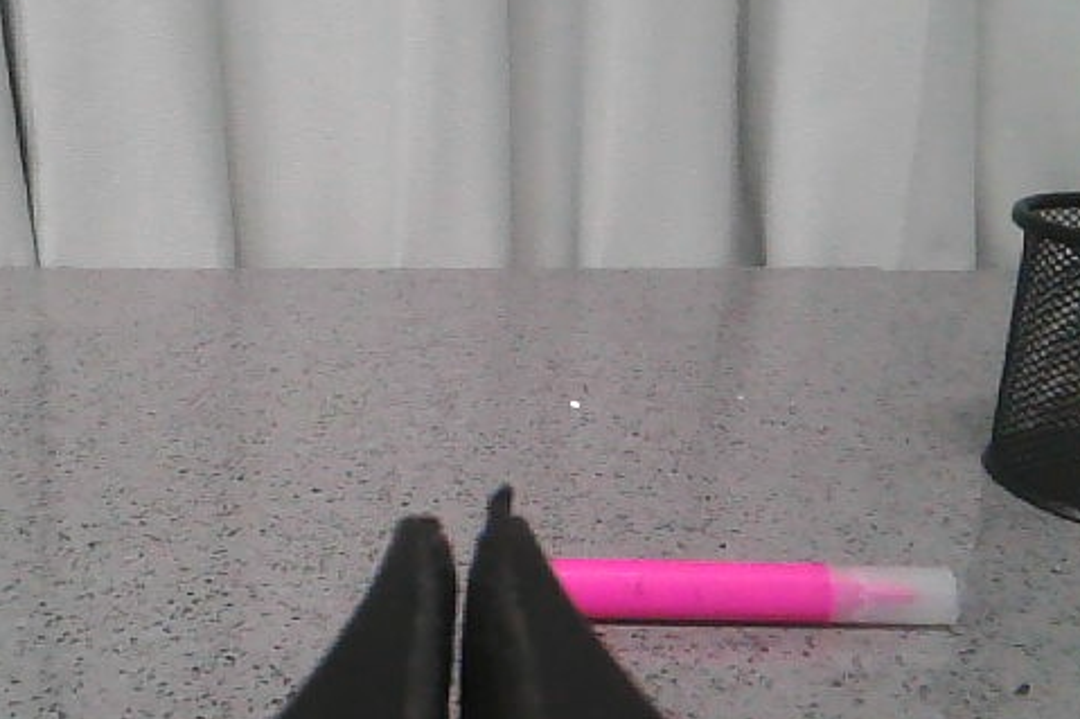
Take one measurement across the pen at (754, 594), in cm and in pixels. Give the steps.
Real span ≈ 1.5 cm
Edges: (754, 620), (755, 562)
Span in pixels = √((755 - 754)² + (620 - 562)²) = 58 px
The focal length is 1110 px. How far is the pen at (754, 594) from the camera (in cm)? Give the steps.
Distance from the camera = focal length × real span / span in pixels = 1110 × 1.5 / 58 = 28.7 cm
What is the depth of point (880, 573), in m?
0.31
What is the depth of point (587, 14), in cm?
61.1
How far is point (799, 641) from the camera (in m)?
0.30
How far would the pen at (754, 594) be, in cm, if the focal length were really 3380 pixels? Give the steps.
Distance from the camera = focal length × real span / span in pixels = 3380 × 1.5 / 58 = 87.4 cm
